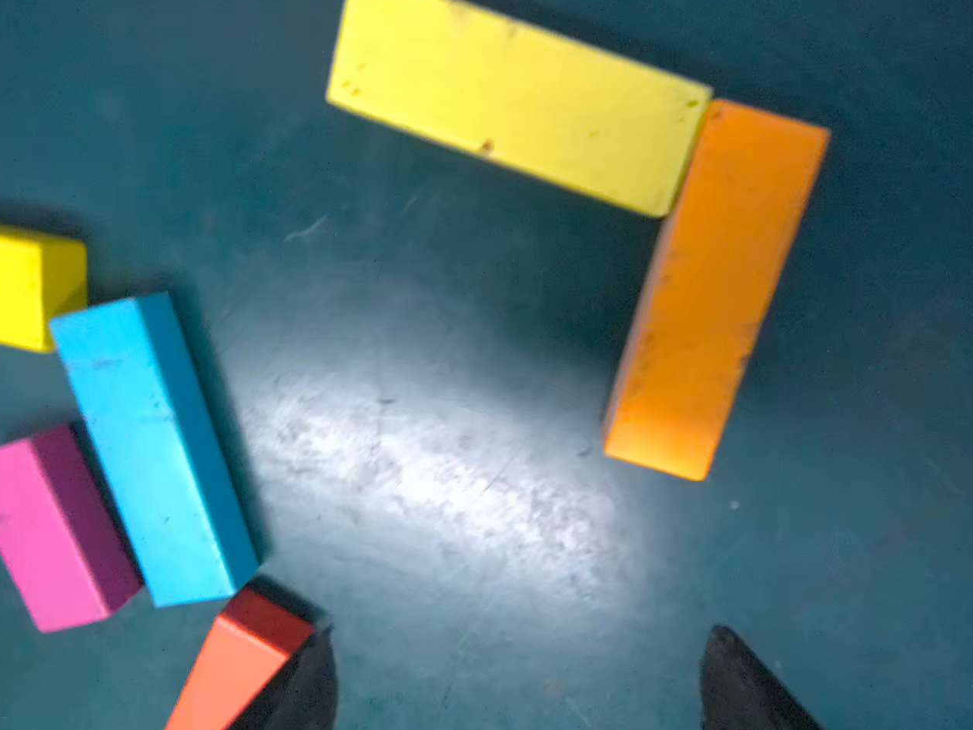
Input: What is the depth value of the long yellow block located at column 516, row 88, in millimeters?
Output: 126 mm
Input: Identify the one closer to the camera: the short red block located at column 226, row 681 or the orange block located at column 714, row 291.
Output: the orange block
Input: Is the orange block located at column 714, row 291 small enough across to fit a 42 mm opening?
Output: yes
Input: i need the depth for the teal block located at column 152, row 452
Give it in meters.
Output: 0.155 m
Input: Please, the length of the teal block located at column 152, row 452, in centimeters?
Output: 8.9 cm
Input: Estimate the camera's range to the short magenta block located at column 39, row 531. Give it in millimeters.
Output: 165 mm
